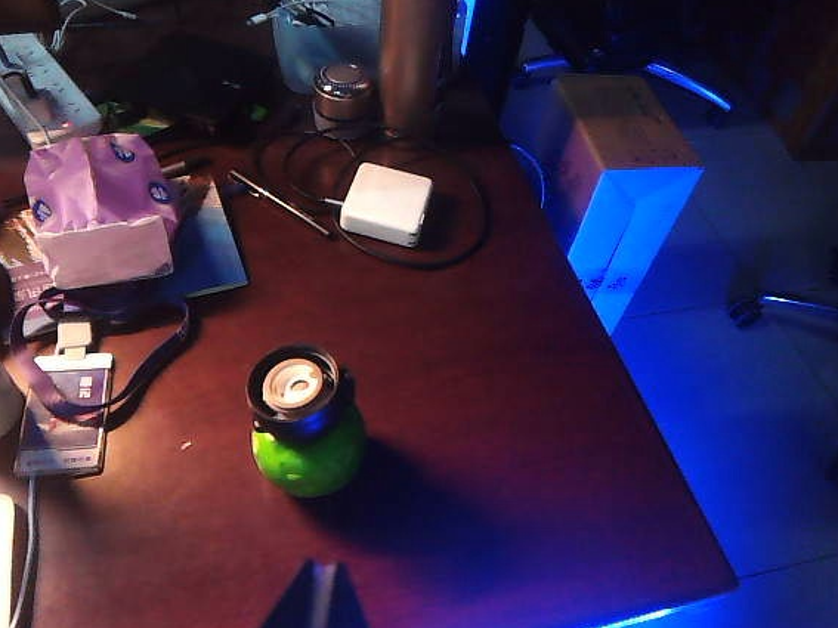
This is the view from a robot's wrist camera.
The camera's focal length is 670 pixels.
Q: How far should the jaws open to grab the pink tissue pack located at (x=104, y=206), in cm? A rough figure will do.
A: Just about 12 centimetres.
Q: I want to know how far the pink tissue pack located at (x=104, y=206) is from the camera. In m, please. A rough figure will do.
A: Estimated at 0.55 metres.
